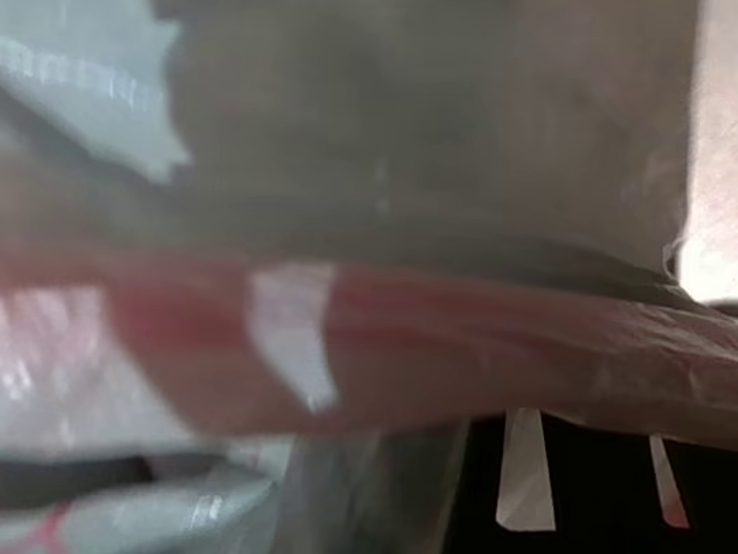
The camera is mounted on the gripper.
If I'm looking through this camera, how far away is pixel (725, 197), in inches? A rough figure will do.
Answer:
I'd estimate 15 in.
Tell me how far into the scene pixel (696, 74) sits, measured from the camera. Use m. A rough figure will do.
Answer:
0.37 m from the camera.
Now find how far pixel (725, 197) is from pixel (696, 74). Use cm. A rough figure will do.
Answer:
6 cm or so.
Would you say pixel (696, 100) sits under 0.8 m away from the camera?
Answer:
Yep.
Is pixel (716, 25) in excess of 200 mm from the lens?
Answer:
Yep.
